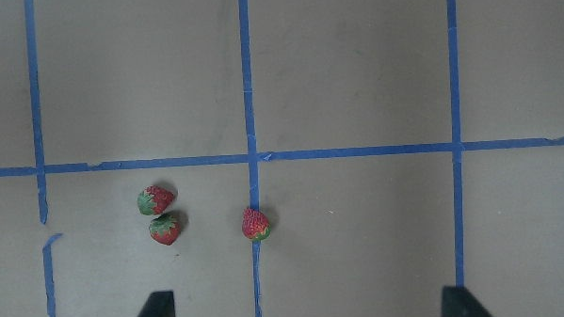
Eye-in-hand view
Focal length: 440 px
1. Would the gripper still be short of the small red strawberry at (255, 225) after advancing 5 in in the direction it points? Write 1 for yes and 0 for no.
1
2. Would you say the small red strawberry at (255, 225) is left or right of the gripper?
To bring the tool in line with the small red strawberry at (255, 225), nudge it left.
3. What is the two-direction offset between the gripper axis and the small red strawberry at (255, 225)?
To center the small red strawberry at (255, 225) on the tool axis, the gripper moves 1.3 in left and 2.7 in down.
